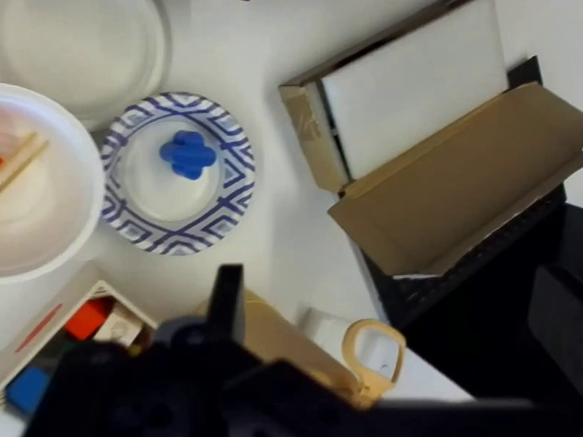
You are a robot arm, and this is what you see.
What depth would a depth sensor at the camera report for point (33, 150)? No need to be exact.

43 centimeters

From this vantage point, how far off is point (242, 422)? No need to be exact.

9 centimeters

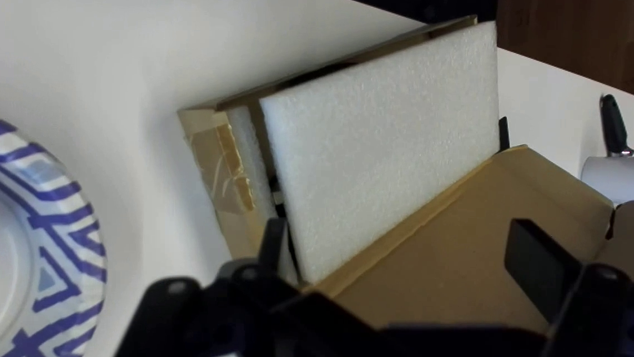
What depth would a depth sensor at the camera report for point (544, 165)? No need to be exact.

37 centimeters

From this vantage point, how far off is point (77, 237)? No need to be exact.

17 centimeters

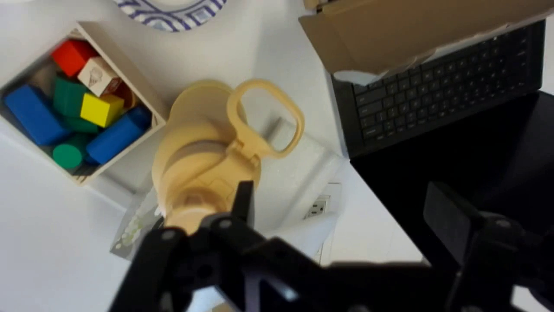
What depth would a depth sensor at the camera report for point (291, 159)? No need to be exact.

50 centimeters

From this vantage point, how far off is point (359, 14)? No need to be exact.

36 centimeters

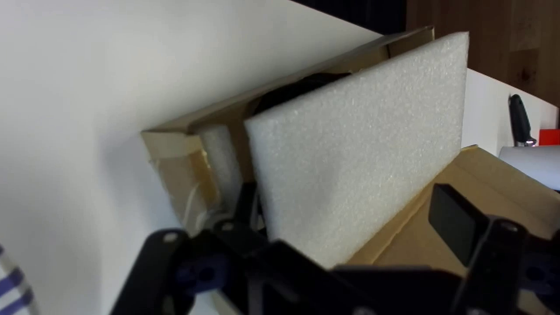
What depth would a depth sensor at the camera report for point (219, 278)? No need to be exact.

12 centimeters

From this vantage point, how far off is point (98, 159)? No need to be exact.

15 centimeters

